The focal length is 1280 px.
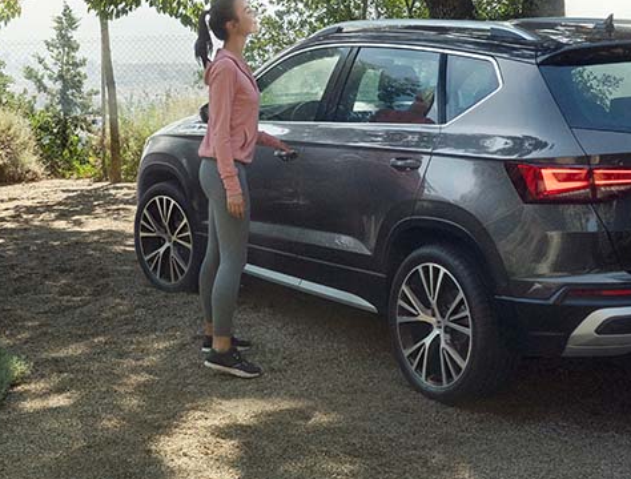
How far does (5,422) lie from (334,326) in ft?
8.07

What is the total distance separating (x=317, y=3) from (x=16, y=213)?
293 inches

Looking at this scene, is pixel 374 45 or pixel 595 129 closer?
pixel 595 129

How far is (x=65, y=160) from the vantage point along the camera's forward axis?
20.0 meters

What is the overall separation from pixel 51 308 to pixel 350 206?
3188mm

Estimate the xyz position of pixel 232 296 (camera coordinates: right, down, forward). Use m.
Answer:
(-0.46, 0.31, 7.19)

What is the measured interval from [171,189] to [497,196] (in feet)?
11.5

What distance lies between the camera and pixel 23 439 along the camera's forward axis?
622 centimetres

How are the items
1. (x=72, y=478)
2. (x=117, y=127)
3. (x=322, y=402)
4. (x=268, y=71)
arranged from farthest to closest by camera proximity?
(x=117, y=127)
(x=268, y=71)
(x=322, y=402)
(x=72, y=478)

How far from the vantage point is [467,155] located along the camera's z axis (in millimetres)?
6139

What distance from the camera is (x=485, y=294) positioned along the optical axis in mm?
6072

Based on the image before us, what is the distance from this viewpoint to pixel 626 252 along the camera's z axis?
18.8 feet

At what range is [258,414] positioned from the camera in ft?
21.5

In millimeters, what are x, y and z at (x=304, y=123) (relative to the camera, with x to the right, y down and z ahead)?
(-65, -694, 7596)

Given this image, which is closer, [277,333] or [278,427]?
[278,427]

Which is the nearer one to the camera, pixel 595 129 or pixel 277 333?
pixel 595 129

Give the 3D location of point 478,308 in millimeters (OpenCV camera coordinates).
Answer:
(782, 328, 6085)

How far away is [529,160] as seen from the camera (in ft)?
18.9

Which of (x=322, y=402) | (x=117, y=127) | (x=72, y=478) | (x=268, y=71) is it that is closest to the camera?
(x=72, y=478)

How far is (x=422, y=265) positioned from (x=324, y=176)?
1075 millimetres

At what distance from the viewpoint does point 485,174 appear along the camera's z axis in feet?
19.7

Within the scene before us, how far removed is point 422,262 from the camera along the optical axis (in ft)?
21.2

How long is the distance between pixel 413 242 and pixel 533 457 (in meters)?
1.38
